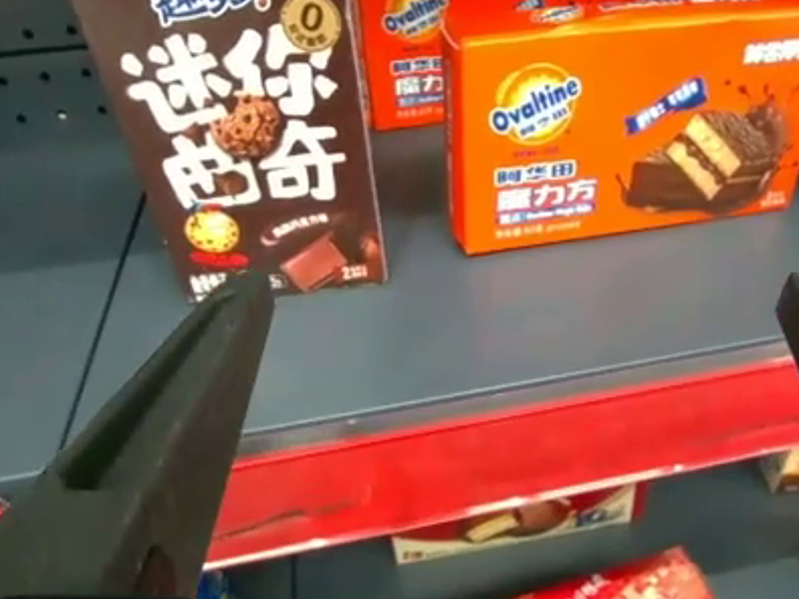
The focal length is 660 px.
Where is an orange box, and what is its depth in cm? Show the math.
Position in the image: (632, 109)
Endpoints: (639, 0), (657, 225)
Size in pixels = sqrt((657 - 639)^2 + (225 - 0)^2) = 226 px
Real size ≈ 10.5 cm
Distance = focal length * real size / size in pixels = 660 * 10.5 / 226 = 30.7 cm
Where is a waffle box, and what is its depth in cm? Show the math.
Position in the image: (214, 27)
Endpoints: (122, 128), (363, 99)
Size in pixels = sqrt((363 - 122)^2 + (128 - 99)^2) = 243 px
Real size ≈ 8.7 cm
Distance = focal length * real size / size in pixels = 660 * 8.7 / 243 = 23.6 cm
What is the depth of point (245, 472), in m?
0.23
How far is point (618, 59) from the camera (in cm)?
27.5
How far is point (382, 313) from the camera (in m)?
0.29
